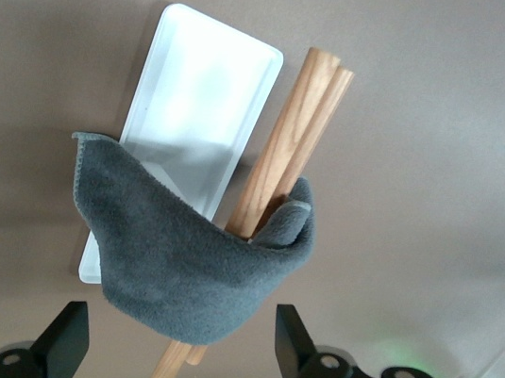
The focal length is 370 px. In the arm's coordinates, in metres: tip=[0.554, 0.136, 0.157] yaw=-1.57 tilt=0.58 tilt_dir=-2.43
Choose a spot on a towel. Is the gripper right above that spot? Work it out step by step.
Towel: pixel (187, 278)
Going straight down, the gripper lands at: (154, 267)
Gap right in the picture ≈ 0.014 m
Gap up in the picture ≈ 0.000 m
Picture right, in the arm's axes = (cos(yaw), sin(yaw)) = (cos(-1.57), sin(-1.57)) = (0.001, -1.000)
Picture up, in the arm's axes = (-sin(yaw), cos(yaw)) = (1.000, 0.001)
Move = gap right · picture right + gap up · picture up = 0.014 · (0.001, -1.000) + 0.000 · (1.000, 0.001) = (0.000, -0.014) m
New position = tip + move = (0.554, 0.136) + (0.000, -0.014) = (0.554, 0.122) m
Length of the move = √(0.000² + (-0.014)²) = 0.014 m
Lined up (within 0.02 m)? 0.014 < 0.02, so yes
